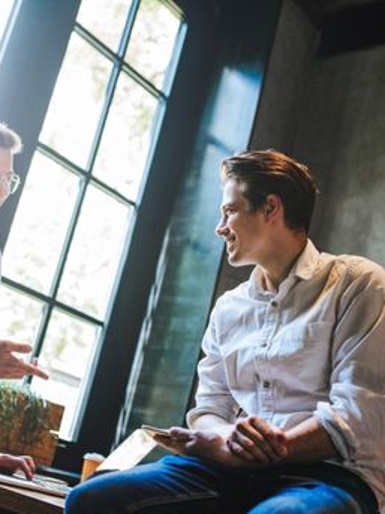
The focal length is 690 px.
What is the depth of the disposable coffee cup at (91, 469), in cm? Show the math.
Edge pixels: (101, 454), (81, 482)
Actual span ≈ 12.0 cm
Span in the image = √((101 − 81)² + (482 − 454)²) = 34 px
Distance = focal length × actual span ÷ span in the image = 690 × 12.0 ÷ 34 = 243.5 cm
